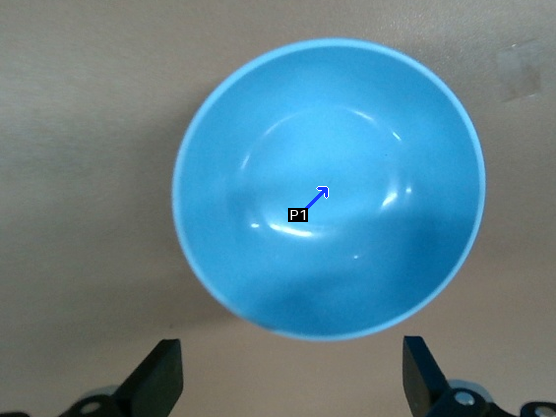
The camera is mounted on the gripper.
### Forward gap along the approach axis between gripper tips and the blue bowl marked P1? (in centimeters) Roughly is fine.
5

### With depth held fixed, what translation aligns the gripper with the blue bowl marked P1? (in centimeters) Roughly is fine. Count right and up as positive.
(+2, +7)

